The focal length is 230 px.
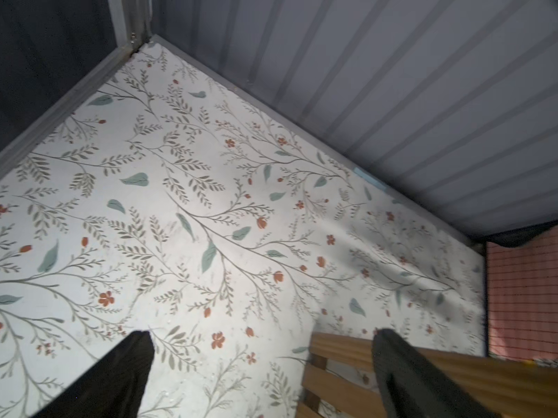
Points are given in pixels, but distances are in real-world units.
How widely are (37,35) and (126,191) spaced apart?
7.77 inches

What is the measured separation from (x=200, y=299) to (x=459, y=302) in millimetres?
451

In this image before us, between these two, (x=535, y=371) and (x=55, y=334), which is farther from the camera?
(x=55, y=334)

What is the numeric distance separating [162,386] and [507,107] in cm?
52.7

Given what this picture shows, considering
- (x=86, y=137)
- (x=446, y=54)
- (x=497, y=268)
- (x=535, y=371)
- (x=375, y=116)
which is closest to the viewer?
(x=535, y=371)

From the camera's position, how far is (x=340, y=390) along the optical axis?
23.6cm

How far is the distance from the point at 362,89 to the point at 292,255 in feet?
0.870

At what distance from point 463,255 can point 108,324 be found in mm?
599

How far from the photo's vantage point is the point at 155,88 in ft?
1.099

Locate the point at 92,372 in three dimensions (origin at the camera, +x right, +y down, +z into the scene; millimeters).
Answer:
(-56, 46, 65)

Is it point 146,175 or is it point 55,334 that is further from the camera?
point 146,175

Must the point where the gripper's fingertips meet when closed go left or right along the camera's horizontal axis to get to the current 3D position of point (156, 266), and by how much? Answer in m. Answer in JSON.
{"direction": "left", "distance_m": 0.136}

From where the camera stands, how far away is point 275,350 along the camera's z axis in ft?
0.943

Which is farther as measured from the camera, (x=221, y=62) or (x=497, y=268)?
(x=497, y=268)

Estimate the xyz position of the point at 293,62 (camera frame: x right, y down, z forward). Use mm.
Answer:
(22, -219, 377)

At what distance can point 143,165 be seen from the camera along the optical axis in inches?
11.51

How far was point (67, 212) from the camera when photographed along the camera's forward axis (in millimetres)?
240

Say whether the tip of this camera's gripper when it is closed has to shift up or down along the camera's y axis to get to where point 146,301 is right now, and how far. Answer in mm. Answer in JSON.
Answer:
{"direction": "down", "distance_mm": 45}

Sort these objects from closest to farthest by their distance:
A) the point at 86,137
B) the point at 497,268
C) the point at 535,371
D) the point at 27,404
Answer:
1. the point at 535,371
2. the point at 27,404
3. the point at 86,137
4. the point at 497,268

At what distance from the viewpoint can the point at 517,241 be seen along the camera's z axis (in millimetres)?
494

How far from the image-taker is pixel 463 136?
0.389 m

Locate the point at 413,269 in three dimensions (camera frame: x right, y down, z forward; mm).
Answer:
(230, 98, 428)

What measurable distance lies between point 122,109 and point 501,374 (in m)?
0.432

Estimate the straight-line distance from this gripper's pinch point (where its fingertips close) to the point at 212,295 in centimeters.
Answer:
20.2

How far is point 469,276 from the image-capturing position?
48.1cm

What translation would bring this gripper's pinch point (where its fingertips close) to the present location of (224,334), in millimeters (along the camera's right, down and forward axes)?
(-56, 87, 174)

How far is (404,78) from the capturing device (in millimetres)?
349
